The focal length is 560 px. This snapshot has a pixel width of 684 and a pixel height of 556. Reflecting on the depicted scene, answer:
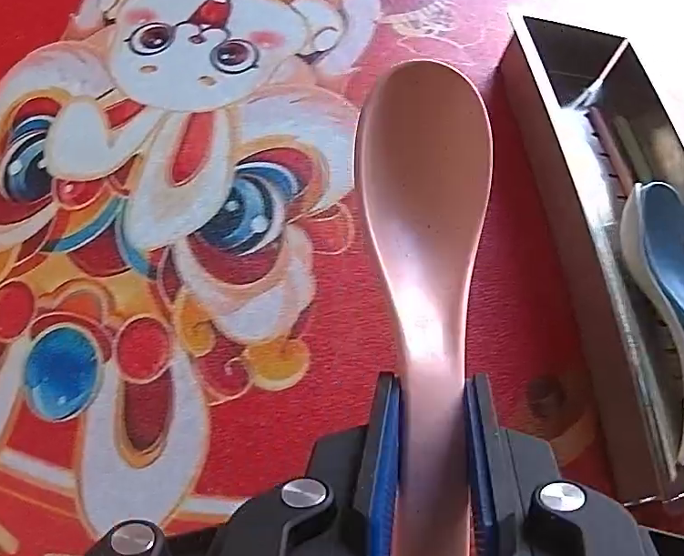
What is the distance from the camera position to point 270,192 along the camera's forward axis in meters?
0.26

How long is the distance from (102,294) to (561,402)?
20.3cm

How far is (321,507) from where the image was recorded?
79 millimetres

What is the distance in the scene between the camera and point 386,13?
331 mm

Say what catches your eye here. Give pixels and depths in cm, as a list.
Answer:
- pink spoon (426, 204): 13.6 cm

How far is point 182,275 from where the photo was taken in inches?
9.10

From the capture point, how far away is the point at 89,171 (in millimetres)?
246

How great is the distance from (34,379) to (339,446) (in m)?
0.16

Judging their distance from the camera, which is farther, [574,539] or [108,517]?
[108,517]

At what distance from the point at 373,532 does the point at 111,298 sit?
7.06 inches

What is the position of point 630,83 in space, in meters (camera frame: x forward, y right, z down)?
(0.307, 0.181, -0.124)

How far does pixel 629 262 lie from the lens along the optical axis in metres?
0.25

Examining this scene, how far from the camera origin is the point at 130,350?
214 millimetres

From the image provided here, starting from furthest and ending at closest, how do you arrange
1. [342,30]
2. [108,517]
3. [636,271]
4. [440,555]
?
[342,30]
[636,271]
[108,517]
[440,555]

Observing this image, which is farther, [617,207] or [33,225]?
[617,207]

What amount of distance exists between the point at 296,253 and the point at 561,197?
130 millimetres

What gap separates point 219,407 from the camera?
0.688ft

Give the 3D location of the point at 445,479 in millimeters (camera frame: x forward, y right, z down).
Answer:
(107, 20, 41)
